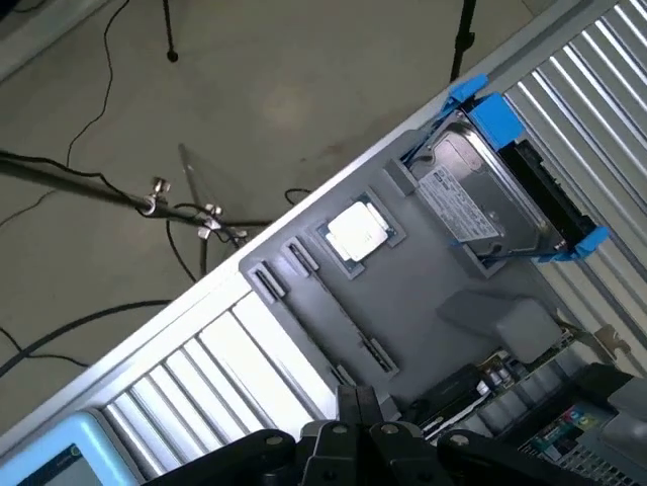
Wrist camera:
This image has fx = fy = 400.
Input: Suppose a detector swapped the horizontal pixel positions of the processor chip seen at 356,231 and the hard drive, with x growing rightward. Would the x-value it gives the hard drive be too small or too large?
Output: too small
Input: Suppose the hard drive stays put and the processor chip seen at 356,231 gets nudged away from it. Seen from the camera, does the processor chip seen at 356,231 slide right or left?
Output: left
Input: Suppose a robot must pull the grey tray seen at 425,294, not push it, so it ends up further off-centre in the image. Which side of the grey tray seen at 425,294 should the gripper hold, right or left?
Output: right
